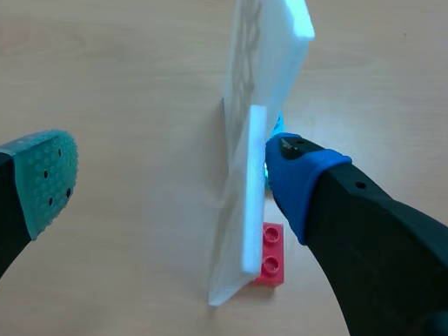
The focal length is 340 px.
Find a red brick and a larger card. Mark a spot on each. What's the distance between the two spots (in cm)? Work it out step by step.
Red brick: at (271, 254), depth ≈ 19.4 cm
Larger card: at (267, 8), depth ≈ 12.0 cm
Offset in the image plane ≈ 11.4 cm
Depth offset = 19.4 − 12.0 = 7.4 cm
Total distance = √(offset in the image plane² + depth offset²) = √(11.4² + 7.4²) = 13.6 cm
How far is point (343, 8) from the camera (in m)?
0.331
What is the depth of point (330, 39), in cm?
30.8
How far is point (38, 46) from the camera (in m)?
0.302
